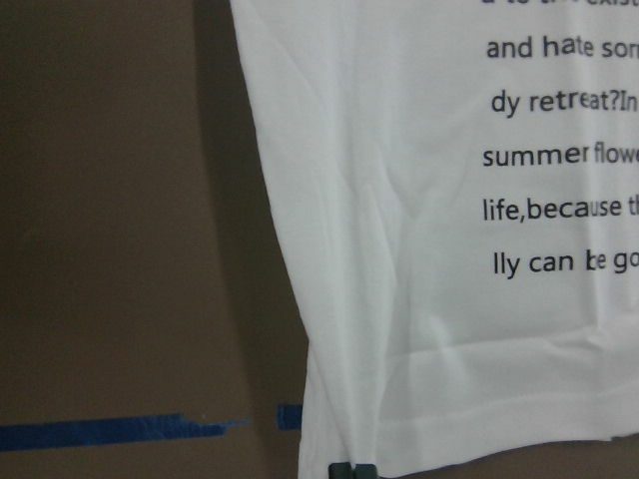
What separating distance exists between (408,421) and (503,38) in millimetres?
162

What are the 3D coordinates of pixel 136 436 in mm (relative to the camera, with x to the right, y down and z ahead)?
(-72, 76, 182)

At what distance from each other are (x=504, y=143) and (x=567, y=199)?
0.116 ft

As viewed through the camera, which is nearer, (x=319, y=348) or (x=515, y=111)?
(x=319, y=348)

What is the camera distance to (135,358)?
0.595 feet

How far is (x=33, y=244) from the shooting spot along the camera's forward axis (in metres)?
0.175

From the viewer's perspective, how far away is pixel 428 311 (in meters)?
0.188

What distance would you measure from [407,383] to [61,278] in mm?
142

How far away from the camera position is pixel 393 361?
0.188 meters

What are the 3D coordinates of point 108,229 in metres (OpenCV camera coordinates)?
(-0.082, -0.005, 0.179)

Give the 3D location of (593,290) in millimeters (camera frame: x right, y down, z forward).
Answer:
(114, 20, 194)

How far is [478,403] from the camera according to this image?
19.6cm

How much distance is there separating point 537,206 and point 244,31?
135 mm

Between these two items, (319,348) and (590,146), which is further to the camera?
(590,146)

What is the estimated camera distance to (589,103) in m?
0.194

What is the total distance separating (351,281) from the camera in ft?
0.566

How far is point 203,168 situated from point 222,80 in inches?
1.39

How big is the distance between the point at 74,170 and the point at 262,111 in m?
0.076

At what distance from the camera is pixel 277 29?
0.563ft

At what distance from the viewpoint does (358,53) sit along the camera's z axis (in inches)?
7.14
